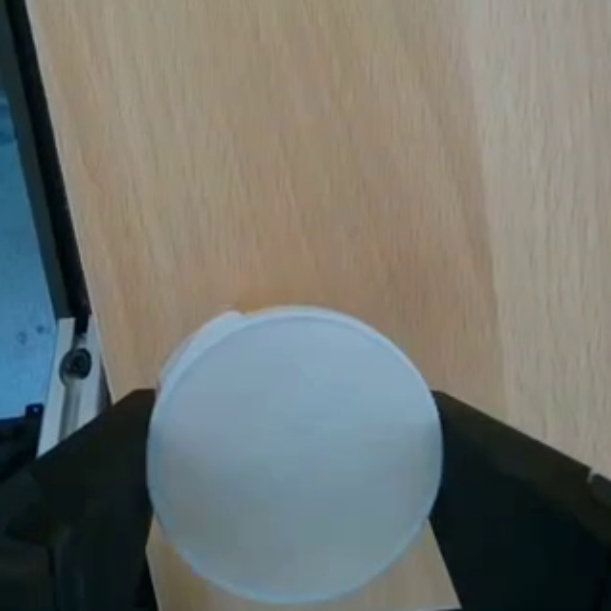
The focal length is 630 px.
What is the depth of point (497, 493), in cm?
7.9
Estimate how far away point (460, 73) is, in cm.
15.8
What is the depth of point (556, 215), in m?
0.162
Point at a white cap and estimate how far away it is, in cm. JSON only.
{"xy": [295, 435], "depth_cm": 9.0}
